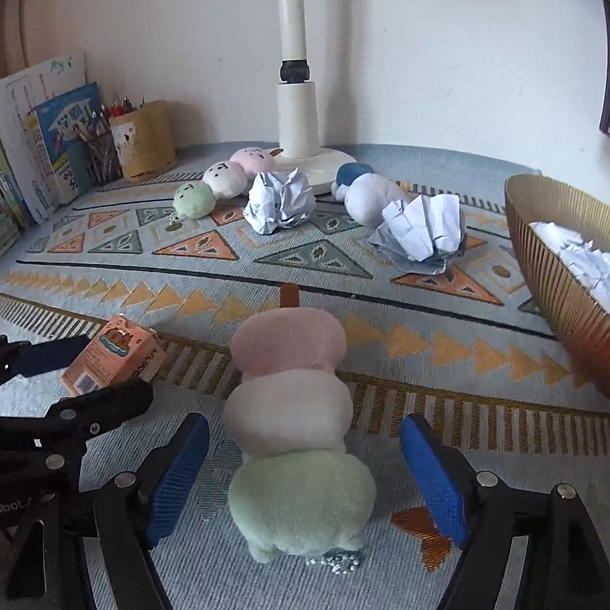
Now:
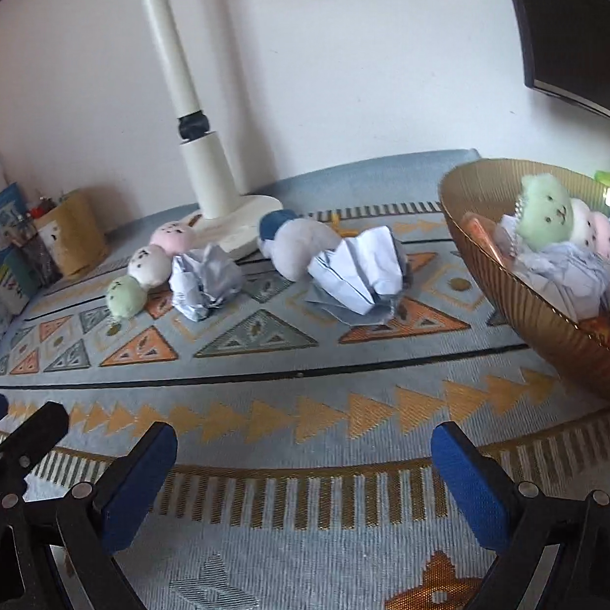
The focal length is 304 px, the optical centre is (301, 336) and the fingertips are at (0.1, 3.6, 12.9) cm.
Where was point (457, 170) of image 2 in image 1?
[522, 176]
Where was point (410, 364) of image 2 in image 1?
[449, 315]
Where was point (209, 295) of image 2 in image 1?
[282, 213]
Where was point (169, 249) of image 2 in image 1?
[248, 169]
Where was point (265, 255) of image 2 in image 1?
[337, 198]
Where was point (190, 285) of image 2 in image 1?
[268, 199]
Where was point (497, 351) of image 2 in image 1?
[523, 331]
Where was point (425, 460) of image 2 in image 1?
[450, 393]
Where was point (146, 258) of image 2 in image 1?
[225, 170]
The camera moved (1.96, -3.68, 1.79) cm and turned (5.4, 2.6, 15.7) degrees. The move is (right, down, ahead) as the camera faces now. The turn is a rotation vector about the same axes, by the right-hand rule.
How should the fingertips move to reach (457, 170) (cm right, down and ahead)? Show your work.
Match in image 1: (522, 176)
Lens distortion: too large to triangulate
Estimated depth ~ 18.7 cm
Right of the camera ~ 12.1 cm
Down from the camera ~ -13.0 cm
Offset = (right, down, depth) - fingertips = (12.1, -13.0, 18.7) - (0.1, 3.6, 12.9) = (12.0, -16.6, 5.8) cm
If I closed now, would that point be between the fingertips? no
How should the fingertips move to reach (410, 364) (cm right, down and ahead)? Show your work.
Match in image 1: (449, 315)
Lens distortion: too large to triangulate
Estimated depth ~ 16.6 cm
Right of the camera ~ 6.2 cm
Down from the camera ~ 1.6 cm
Offset = (right, down, depth) - fingertips = (6.2, 1.6, 16.6) - (0.1, 3.6, 12.9) = (6.1, -2.0, 3.7) cm
If I closed now, would that point be between the fingertips? no
